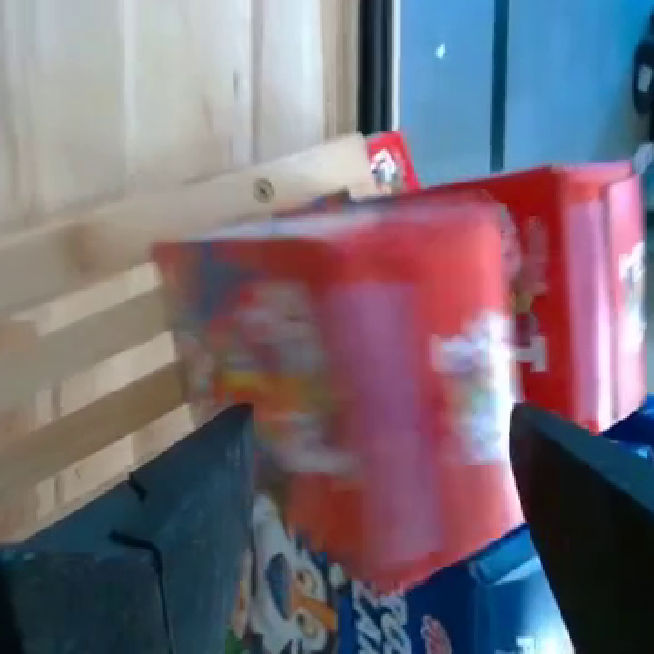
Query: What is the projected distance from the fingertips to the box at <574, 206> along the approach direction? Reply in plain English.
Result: 4.2 centimetres forward.
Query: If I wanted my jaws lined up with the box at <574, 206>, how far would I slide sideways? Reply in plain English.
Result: Looks like 4.4 centimetres right.
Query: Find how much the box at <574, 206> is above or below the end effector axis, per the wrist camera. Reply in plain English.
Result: Go 3.4 centimetres up.
